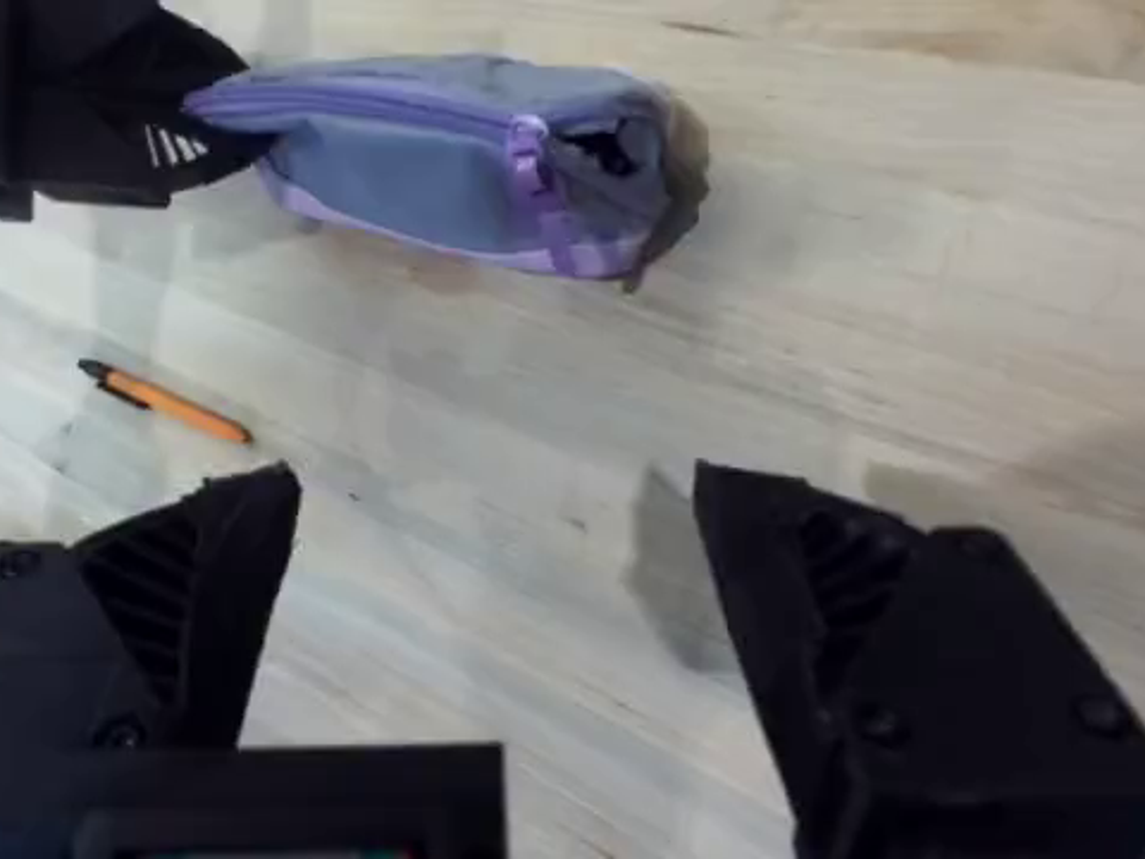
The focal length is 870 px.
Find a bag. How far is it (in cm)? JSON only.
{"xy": [432, 146], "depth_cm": 31.1}
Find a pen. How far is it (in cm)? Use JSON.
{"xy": [163, 404], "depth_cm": 49.5}
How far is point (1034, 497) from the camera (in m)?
0.292
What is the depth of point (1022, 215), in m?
0.297
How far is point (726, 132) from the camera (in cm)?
34.9
